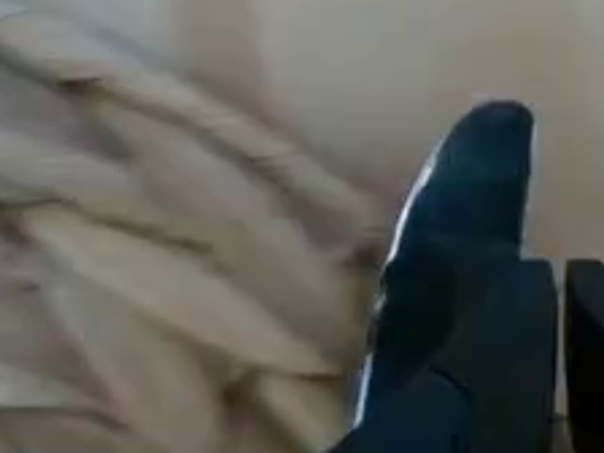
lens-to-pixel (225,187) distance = 0.138 m
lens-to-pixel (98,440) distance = 0.150 m
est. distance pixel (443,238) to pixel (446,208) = 0.004 m
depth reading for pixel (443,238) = 0.123 m
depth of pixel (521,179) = 0.123 m
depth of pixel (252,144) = 0.136 m
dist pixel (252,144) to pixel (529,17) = 0.047 m
